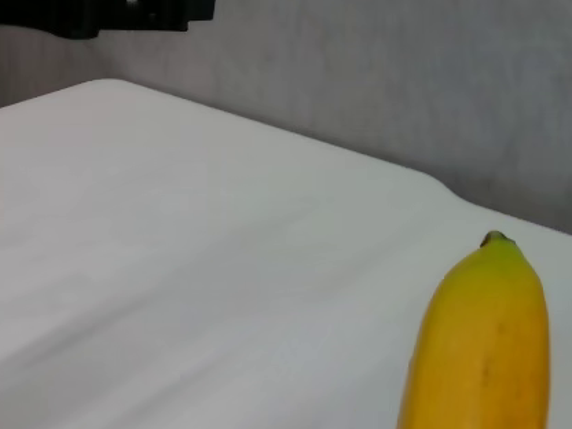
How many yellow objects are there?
There is one yellow object.

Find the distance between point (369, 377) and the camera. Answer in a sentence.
The estimated depth of point (369, 377) from the camera is 0.44 metres.

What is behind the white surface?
A plain grey surface is behind the white one.

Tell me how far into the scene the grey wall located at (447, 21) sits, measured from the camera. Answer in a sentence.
From the lens, the grey wall located at (447, 21) is about 0.61 metres away.

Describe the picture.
A yellow, banana-like object with a greenish tip is in front of a white surface with a grey background, and part of something black shows at the top left.

